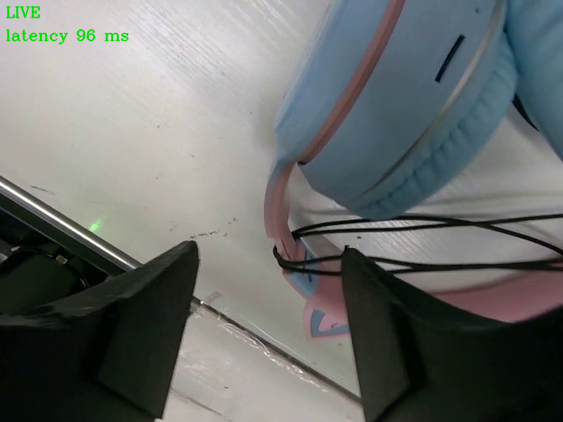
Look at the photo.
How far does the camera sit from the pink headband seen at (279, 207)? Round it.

approx. 0.16 meters

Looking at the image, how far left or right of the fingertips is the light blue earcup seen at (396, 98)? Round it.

right 0.04 meters

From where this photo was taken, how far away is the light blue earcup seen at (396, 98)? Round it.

approx. 0.09 meters

